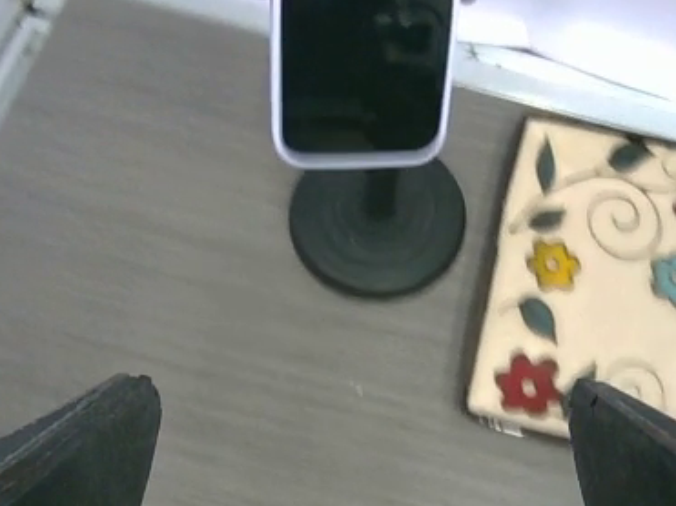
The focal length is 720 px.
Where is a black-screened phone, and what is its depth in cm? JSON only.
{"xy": [368, 13], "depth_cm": 27.5}
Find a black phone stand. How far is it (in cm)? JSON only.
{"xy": [378, 228], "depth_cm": 43.8}
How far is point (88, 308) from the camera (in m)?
0.431
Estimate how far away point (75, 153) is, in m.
0.465
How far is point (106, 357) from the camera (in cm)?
42.2
